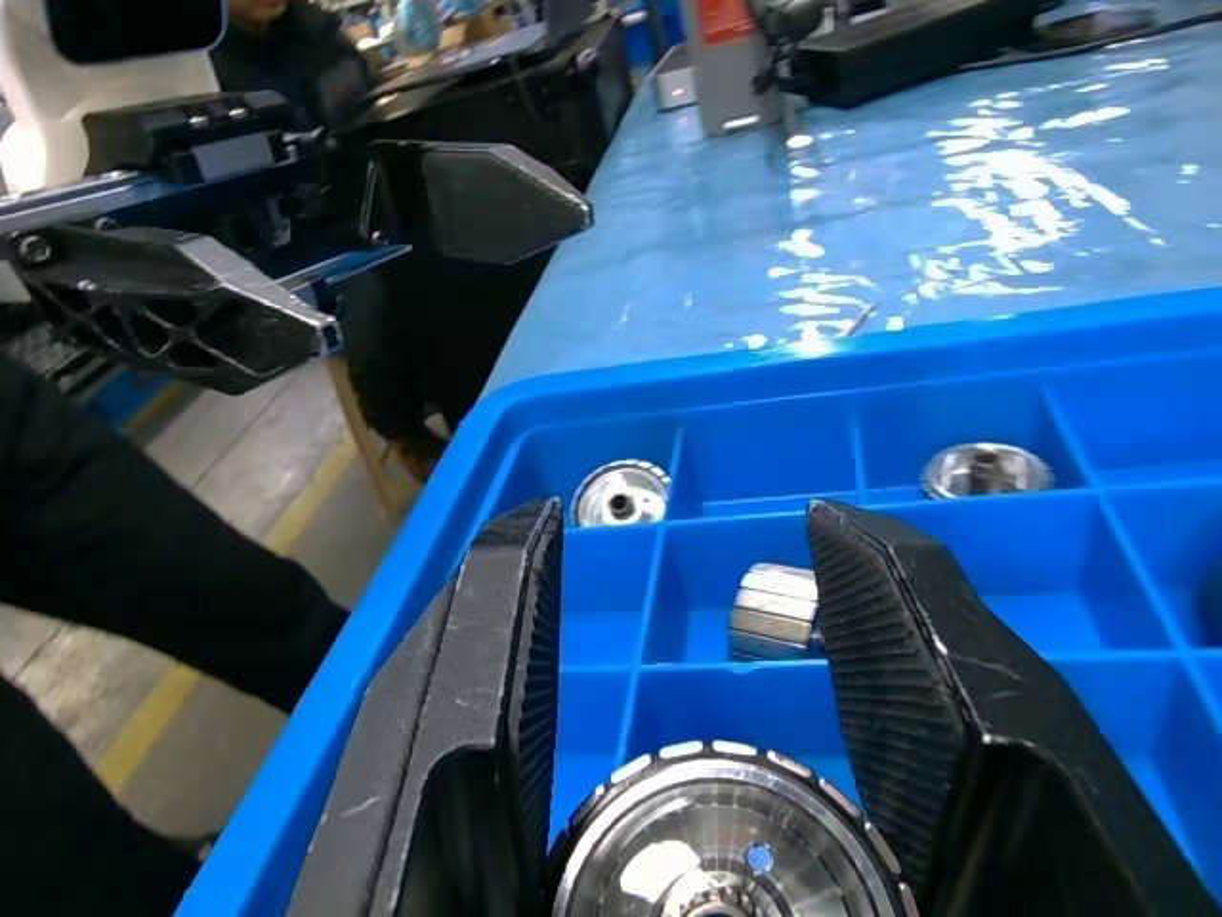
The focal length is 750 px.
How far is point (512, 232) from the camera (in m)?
0.17
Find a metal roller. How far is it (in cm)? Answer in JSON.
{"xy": [728, 864], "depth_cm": 6.8}
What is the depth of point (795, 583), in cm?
18.5
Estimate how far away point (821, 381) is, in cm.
21.6
